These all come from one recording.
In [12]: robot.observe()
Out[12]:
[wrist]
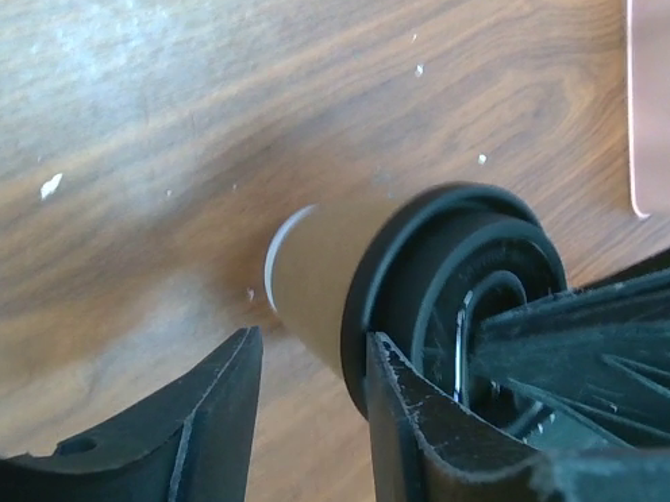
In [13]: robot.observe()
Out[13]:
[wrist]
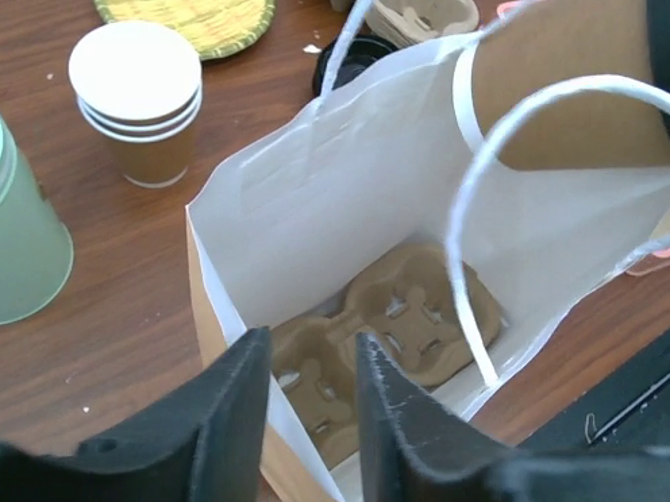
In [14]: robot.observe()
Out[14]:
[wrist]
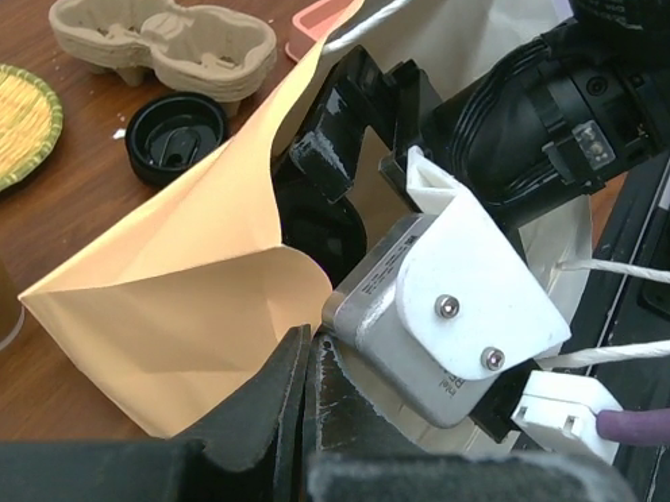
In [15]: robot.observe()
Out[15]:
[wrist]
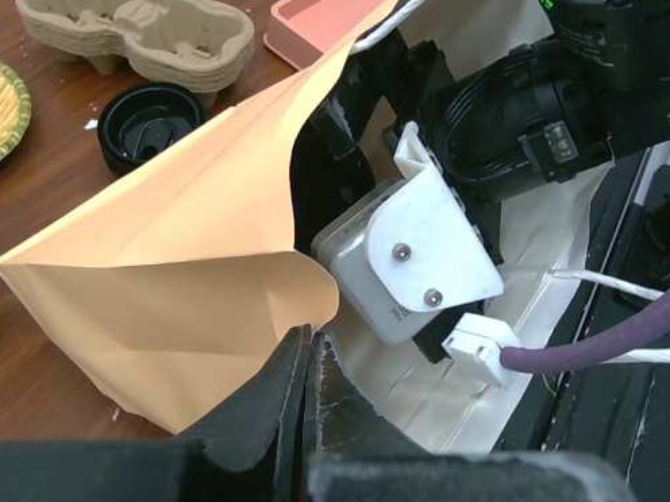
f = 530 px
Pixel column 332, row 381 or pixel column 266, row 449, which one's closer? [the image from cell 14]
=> The closer one is pixel column 266, row 449.
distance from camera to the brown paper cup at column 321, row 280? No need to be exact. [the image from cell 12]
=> It's 0.17 meters away.
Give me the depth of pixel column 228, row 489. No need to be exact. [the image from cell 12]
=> Depth: 0.10 meters.
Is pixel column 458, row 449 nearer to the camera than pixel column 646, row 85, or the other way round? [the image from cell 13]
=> Pretty sure it's pixel column 458, row 449.
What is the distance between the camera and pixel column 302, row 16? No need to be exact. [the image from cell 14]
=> It's about 0.58 meters away.
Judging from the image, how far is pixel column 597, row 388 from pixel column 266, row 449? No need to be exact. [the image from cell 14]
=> About 0.09 meters apart.
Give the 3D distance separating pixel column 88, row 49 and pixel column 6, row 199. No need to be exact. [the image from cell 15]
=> Roughly 0.16 meters in a straight line.
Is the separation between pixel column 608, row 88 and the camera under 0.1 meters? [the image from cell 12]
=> No.
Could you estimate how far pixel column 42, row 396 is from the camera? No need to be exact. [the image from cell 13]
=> About 0.38 meters from the camera.
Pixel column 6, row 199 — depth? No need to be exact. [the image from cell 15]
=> Estimated at 0.44 meters.
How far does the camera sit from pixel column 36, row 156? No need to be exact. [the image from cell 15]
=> Approximately 0.47 meters.
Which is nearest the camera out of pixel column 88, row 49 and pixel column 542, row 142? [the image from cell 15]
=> It's pixel column 542, row 142.
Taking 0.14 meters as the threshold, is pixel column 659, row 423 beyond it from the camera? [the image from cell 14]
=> No.
